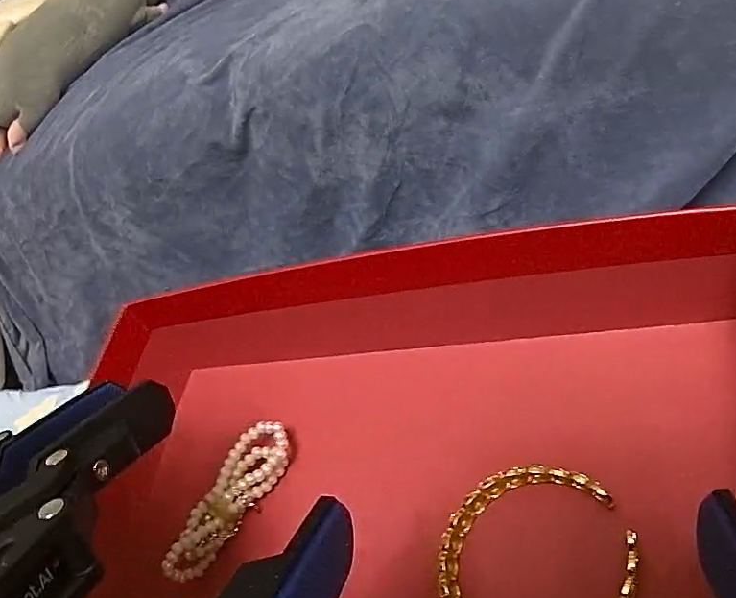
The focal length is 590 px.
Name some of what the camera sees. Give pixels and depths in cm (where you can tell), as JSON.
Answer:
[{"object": "pearl bracelet", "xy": [228, 497]}, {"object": "gold chain bracelet", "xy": [537, 566]}, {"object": "red box", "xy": [425, 286], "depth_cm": 19.2}]

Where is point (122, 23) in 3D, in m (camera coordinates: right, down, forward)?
(-0.500, -0.519, 0.981)

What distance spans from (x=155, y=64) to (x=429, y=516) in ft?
2.52

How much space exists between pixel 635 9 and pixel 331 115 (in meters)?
0.32

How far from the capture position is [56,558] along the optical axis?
10.4 cm

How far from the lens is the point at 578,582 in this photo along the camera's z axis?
138mm

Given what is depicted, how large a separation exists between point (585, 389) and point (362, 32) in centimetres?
49.7

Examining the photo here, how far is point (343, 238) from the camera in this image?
708mm

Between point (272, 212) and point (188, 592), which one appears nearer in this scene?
point (188, 592)

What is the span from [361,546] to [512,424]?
6.3 centimetres

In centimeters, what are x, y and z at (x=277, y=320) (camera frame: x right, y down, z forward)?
(-3.5, 0.8, 22.6)

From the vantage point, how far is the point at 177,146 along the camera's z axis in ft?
2.33

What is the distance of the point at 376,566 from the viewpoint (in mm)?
170

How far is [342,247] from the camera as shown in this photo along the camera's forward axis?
717 mm

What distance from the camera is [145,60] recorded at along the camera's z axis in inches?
31.08

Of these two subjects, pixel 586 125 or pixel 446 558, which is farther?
pixel 586 125

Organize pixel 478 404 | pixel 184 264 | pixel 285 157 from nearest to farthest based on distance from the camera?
pixel 478 404
pixel 285 157
pixel 184 264

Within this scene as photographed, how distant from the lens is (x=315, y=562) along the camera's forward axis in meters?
0.10
